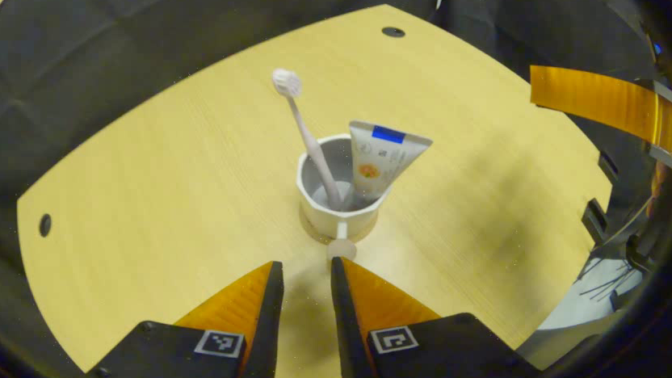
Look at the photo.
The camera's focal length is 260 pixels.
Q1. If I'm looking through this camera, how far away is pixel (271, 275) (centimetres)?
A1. I'd estimate 12.7 cm.

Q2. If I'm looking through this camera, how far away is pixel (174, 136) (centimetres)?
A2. I'd estimate 37.6 cm.

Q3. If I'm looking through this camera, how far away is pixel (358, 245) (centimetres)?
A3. I'd estimate 32.7 cm.

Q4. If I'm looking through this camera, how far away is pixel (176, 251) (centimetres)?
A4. I'd estimate 30.6 cm.

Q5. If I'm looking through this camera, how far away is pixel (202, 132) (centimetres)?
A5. I'd estimate 38.2 cm.

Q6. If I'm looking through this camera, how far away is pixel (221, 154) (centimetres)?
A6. I'd estimate 36.8 cm.

